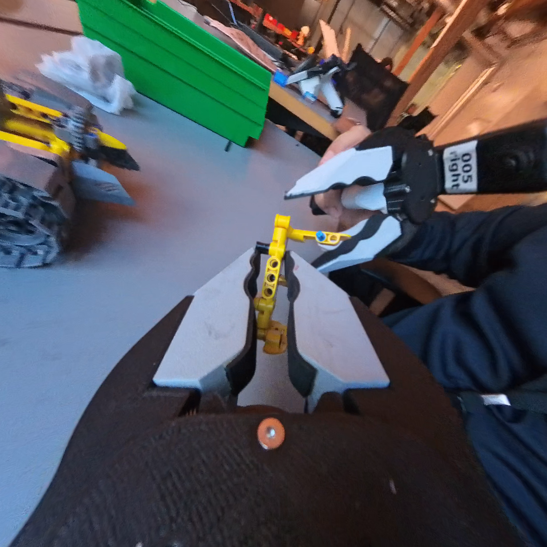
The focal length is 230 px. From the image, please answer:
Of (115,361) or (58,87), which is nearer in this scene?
(115,361)

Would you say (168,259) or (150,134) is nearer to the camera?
(168,259)

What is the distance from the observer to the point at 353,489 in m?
0.042

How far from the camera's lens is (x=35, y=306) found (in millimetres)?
142

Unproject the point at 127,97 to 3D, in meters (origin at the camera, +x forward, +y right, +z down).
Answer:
(0.319, -0.202, -0.245)

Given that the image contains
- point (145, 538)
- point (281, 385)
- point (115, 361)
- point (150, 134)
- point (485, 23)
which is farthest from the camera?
point (485, 23)

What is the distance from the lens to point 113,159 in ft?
0.655

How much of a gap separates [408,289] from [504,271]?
209 millimetres

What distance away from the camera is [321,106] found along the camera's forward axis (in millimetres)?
713

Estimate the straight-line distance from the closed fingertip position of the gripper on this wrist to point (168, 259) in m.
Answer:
0.111

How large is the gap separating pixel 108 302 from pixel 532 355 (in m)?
0.345

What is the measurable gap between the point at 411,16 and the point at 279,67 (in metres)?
6.583

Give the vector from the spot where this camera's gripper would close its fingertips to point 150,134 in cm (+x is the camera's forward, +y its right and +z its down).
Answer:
(17.4, -17.5, -18.3)

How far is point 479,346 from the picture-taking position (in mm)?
229

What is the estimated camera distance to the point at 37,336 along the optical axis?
133 mm

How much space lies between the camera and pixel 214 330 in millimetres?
79

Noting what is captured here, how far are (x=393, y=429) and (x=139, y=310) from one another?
172 mm

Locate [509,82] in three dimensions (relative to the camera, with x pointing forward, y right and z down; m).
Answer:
(4.207, 4.322, -3.497)

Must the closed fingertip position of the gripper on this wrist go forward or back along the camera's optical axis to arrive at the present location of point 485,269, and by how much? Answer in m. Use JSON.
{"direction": "forward", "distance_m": 0.178}

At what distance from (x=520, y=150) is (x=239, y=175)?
1.054 ft

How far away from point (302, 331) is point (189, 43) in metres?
0.458

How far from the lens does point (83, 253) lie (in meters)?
0.176

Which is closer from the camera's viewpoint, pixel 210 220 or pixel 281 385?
pixel 281 385

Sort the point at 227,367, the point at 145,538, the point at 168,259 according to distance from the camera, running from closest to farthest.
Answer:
the point at 145,538 → the point at 227,367 → the point at 168,259

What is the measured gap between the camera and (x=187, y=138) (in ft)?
1.211

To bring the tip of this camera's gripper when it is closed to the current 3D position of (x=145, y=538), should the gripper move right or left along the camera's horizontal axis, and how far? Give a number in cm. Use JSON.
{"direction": "left", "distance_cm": 2.1}

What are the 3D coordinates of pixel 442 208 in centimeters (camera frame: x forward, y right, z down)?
(386.2, 284.5, -109.1)
